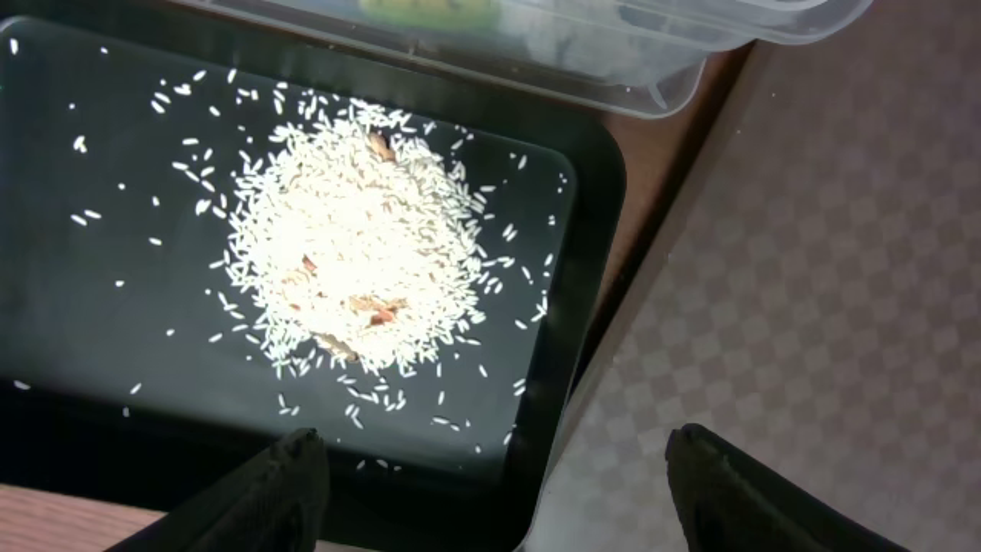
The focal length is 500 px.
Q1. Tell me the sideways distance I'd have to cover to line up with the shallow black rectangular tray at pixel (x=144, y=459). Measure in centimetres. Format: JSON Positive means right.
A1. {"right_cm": -15.7}

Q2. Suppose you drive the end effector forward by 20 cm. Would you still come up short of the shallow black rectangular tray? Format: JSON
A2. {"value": false}

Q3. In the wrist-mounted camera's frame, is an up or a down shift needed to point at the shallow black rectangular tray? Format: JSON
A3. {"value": "down"}

